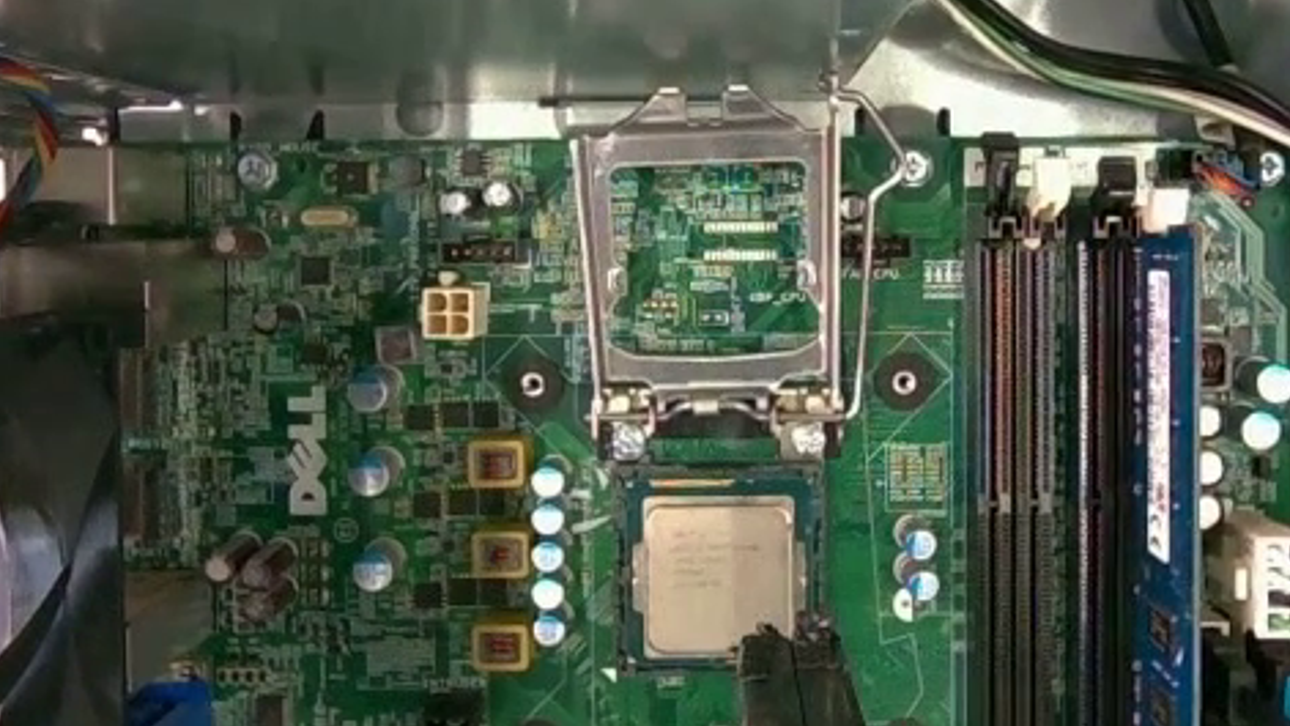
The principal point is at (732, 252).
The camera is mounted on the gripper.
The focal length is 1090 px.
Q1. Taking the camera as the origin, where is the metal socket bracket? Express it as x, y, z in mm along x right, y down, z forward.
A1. (13, 26, 218)

